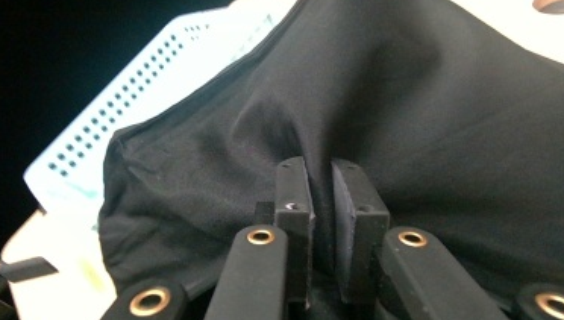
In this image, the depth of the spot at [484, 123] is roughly 5.4 inches.
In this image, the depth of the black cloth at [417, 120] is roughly 5.8 inches.
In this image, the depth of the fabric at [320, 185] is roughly 4.3 inches.
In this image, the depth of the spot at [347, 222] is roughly 3.2 inches.
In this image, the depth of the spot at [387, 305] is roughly 2.7 inches.
